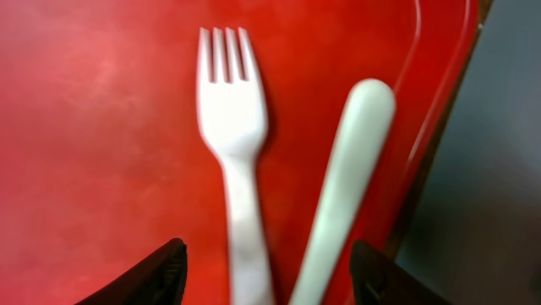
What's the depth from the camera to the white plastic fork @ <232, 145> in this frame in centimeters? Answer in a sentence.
From the viewpoint of this photo, the white plastic fork @ <232, 145> is 11.3 centimetres away.
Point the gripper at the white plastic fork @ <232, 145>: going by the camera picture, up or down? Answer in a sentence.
To aim directly at the white plastic fork @ <232, 145>, the end effector must shift, in its own camera frame, up.
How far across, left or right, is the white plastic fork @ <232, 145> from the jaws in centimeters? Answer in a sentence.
The side-to-side move that centers the gripper on the white plastic fork @ <232, 145> is 1.4 centimetres left.
